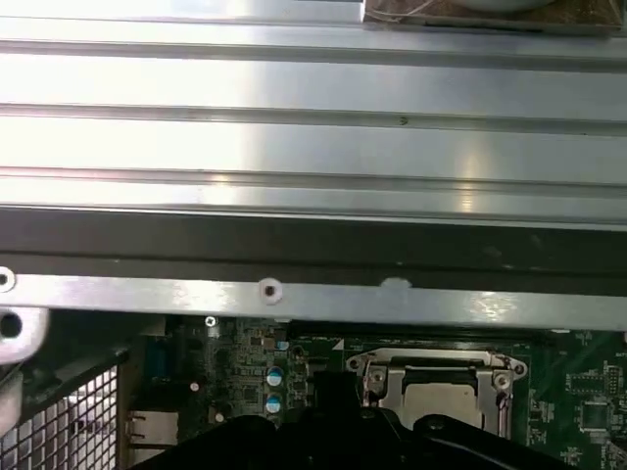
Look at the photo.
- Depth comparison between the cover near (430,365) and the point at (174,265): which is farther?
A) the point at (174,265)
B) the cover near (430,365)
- B)
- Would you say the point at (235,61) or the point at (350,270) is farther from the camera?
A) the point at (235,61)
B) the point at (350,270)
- A)
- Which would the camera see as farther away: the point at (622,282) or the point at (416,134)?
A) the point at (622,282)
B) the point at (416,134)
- B)
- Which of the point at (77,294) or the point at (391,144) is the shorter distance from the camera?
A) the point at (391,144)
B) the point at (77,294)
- B)
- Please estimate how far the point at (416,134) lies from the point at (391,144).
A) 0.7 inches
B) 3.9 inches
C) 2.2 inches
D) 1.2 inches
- A)
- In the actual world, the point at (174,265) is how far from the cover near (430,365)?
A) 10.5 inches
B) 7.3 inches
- B)
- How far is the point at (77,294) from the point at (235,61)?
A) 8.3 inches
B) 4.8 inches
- A)
